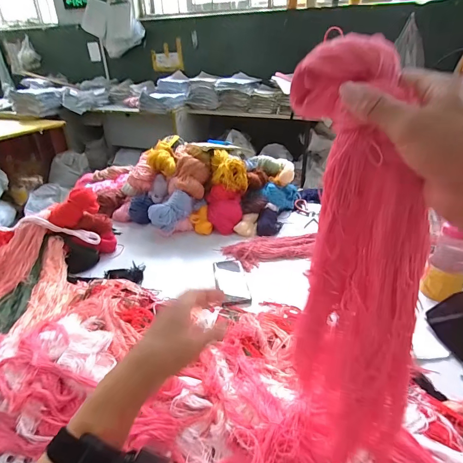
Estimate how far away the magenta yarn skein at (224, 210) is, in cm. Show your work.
Edge pixels: (223, 185), (223, 235)
Physical size parallel to the image plane ≈ 15.7 cm
Apparent size = 235 − 185 = 50 px
Focal length ≈ 330 px
Depth = focal length × physical size / apparent size = 330 × 15.7 / 50 = 103.6 cm
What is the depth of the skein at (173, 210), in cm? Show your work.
Edge pixels: (153, 225), (189, 195)
Physical size parallel to the image plane ≈ 14.3 cm
Apparent size = √((189 − 153)² + (225 − 195)²) = 47 px
Depth = focal length × physical size / apparent size = 330 × 14.3 / 47 = 100.4 cm
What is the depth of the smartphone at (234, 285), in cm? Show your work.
Edge pixels: (224, 260), (237, 304)
Physical size parallel to the image plane ≈ 11.4 cm
Apparent size = √((237 − 224)² + (304 − 260)²) = 46 px
Depth = focal length × physical size / apparent size = 330 × 11.4 / 46 = 81.8 cm
